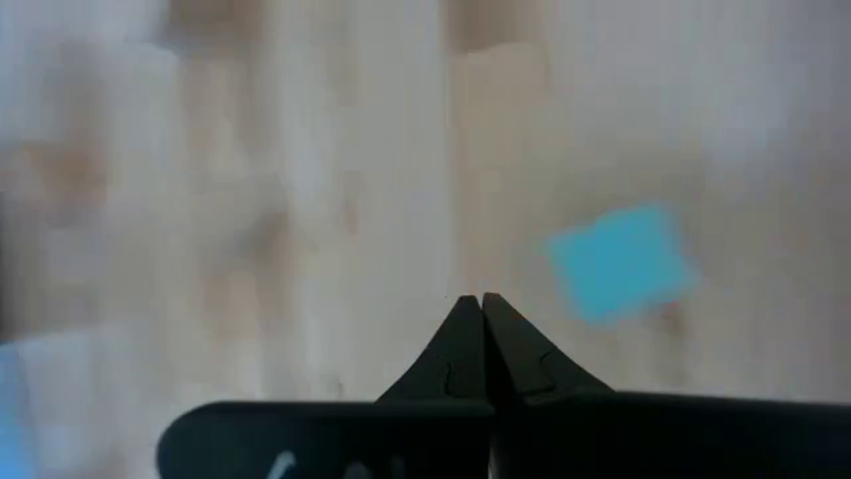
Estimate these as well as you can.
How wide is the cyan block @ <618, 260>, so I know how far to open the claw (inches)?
Around 1.7 inches, I'd say.
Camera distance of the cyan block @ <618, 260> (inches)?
It's about 6.2 inches away.
